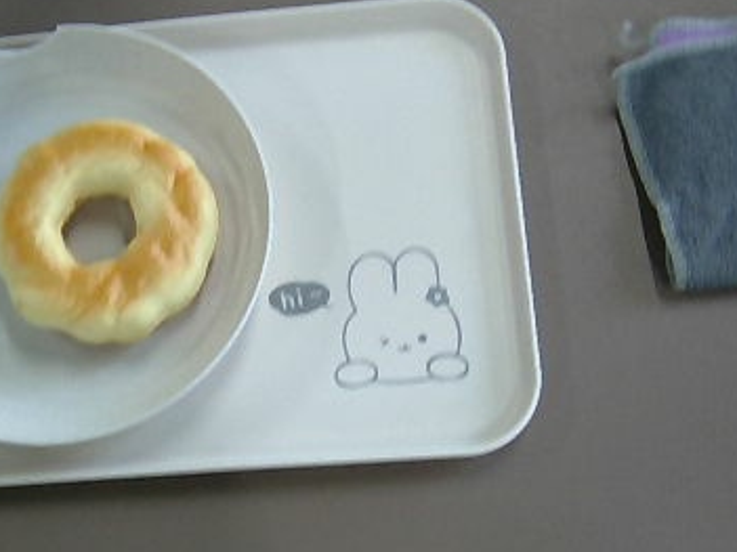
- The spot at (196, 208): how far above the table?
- 3.1 centimetres
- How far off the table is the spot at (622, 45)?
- 0.0 centimetres
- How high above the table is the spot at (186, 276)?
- 2.7 centimetres
